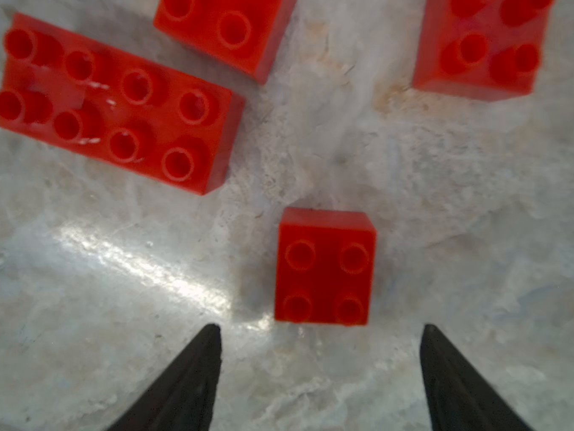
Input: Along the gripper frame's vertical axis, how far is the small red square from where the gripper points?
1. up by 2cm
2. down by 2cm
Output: 1. up by 2cm
